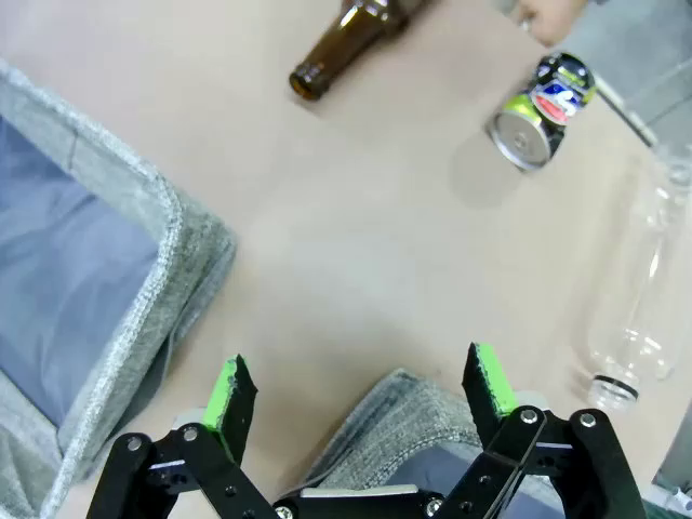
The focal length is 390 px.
> I need to know: is pixel 586,275 over 19 inches from the camera?
no
> Estimate depth: pixel 402,91. A rough figure will do. Tell me briefly.
Approximately 10 inches.
> Estimate the true distance between pixel 402,91 and pixel 135,470. A rough figure will do. Tell me briefly.
Best guess: 11 inches.
> Which is further off, pixel 135,470 or pixel 654,476? Tell me briefly.
Looks like pixel 654,476.
> Compute the depth of pixel 261,369 in camera coordinates. A rough figure will do. Tell me briefly.
Roughly 9 inches.
